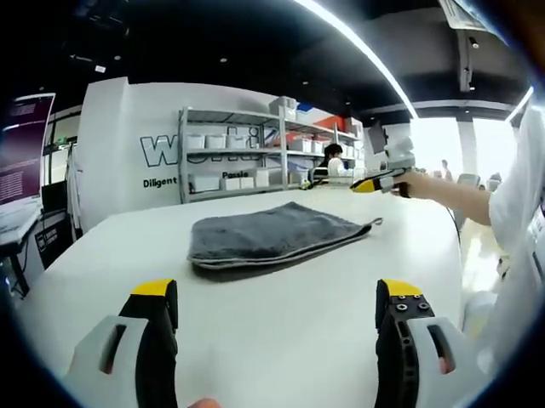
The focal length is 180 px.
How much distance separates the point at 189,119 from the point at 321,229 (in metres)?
2.607

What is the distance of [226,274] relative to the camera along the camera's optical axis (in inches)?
9.21

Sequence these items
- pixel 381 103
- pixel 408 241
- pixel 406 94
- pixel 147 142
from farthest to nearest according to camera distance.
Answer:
pixel 381 103 > pixel 406 94 > pixel 147 142 > pixel 408 241

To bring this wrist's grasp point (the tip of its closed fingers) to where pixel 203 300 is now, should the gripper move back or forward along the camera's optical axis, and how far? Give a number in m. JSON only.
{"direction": "forward", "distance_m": 0.050}

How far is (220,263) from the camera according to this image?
0.760 feet

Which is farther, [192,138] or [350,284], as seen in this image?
[192,138]

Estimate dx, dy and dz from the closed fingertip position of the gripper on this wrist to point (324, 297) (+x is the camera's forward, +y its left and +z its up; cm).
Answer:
(5.2, -5.7, -5.3)

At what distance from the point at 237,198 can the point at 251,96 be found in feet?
9.089

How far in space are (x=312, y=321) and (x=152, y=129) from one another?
113.96 inches

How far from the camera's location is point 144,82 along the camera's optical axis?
5.784 ft

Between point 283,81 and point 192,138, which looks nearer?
point 192,138

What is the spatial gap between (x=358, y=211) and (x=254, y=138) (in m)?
2.906

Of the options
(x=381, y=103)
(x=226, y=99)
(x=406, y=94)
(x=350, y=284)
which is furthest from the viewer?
(x=381, y=103)

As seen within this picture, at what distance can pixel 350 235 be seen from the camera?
33.4 centimetres

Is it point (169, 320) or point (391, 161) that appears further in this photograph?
point (391, 161)

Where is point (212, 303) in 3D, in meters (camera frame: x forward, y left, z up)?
(0.169, 0.069, -0.111)

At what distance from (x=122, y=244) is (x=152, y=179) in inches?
91.82

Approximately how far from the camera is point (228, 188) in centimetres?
253.1

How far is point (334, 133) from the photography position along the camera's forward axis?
3.647 m

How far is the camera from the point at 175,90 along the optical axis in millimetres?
2136

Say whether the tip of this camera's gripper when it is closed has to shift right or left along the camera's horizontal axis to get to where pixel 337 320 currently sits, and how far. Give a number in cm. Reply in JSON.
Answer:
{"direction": "right", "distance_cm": 6.1}

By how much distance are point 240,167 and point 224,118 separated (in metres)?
0.899

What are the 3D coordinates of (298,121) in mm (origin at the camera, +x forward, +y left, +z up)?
(2988, -422, 1491)

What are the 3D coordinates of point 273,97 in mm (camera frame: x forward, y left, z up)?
(3327, 25, 2247)

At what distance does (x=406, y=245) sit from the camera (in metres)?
0.269

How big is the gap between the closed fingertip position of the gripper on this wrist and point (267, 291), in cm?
8.8

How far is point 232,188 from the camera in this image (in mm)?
2573
